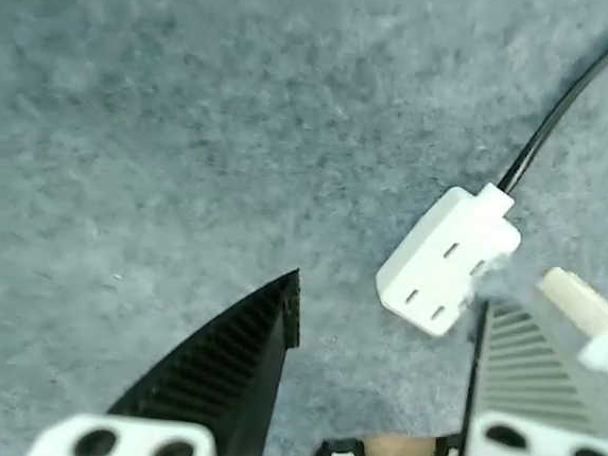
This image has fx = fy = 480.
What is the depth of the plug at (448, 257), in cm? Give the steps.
Physical span ~ 5.6 cm
Endpoints: (400, 316), (502, 192)
Apparent span = sqrt((502 - 400)**2 + (316 - 192)**2) = 161 px
Depth = focal length * physical span / apparent span = 480 * 5.6 / 161 = 16.7 cm
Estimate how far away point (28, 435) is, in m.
0.231
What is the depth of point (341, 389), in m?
0.213
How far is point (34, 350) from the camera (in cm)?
21.2
